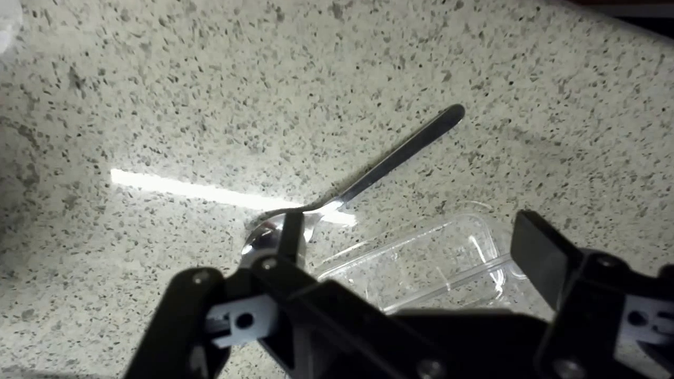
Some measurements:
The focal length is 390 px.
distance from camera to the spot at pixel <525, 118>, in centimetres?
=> About 27 cm
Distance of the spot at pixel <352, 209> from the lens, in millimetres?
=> About 284 mm
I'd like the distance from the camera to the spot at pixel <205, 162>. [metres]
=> About 0.26 m
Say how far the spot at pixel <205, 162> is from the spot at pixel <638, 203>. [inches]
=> About 13 in
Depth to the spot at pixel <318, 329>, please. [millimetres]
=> About 87 mm
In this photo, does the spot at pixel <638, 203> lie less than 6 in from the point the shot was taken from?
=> No
